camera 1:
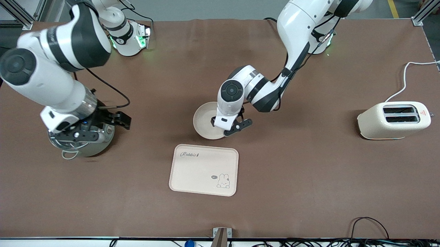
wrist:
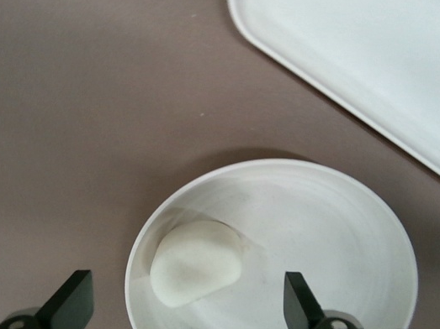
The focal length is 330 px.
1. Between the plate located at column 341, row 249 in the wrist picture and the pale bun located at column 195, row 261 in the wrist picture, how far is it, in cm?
Roughly 10.5 cm.
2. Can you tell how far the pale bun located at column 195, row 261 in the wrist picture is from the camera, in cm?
Roughly 20.8 cm.
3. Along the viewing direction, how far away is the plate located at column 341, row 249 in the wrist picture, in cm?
Roughly 23.1 cm.
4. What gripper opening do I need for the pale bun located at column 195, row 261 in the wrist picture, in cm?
Roughly 6.6 cm.
